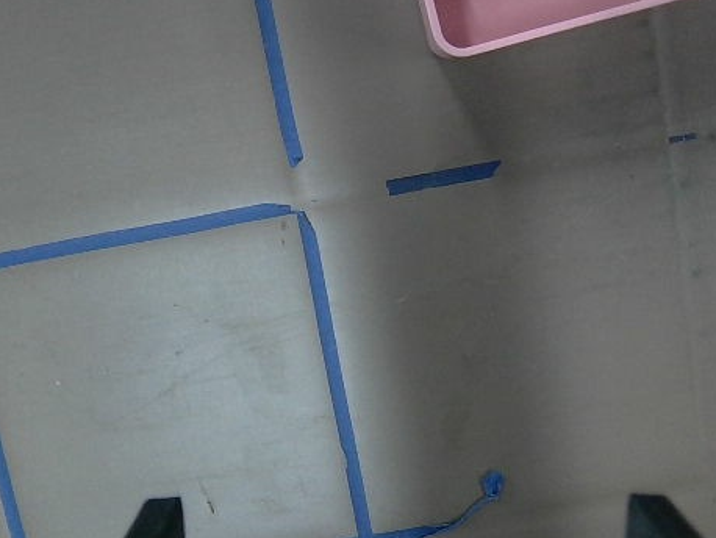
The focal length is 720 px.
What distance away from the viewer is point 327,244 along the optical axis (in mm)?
474

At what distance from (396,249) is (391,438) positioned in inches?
5.11

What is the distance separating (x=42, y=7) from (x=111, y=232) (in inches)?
5.80

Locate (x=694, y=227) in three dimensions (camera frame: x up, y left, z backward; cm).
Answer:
(2.7, -21.8, -47.0)

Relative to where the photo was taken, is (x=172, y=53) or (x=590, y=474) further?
(x=590, y=474)

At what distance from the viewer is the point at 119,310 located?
48.3 cm

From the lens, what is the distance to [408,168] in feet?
1.52

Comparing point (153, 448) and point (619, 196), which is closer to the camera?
point (619, 196)

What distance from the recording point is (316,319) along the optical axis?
19.01 inches

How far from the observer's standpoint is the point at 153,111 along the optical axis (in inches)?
18.09

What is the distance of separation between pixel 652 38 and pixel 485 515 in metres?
0.33

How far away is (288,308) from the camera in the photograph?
0.48 m

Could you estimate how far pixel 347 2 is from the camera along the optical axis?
44.7 centimetres

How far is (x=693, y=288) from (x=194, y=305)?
0.33 metres

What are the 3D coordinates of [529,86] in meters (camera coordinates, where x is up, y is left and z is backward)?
(0.115, -0.108, -0.455)

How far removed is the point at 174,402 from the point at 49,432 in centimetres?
8.9

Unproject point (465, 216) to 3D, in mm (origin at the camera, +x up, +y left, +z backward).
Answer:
(34, -69, -470)

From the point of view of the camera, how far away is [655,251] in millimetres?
473

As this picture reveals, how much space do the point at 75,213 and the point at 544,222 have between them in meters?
0.31

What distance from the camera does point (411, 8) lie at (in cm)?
44.7
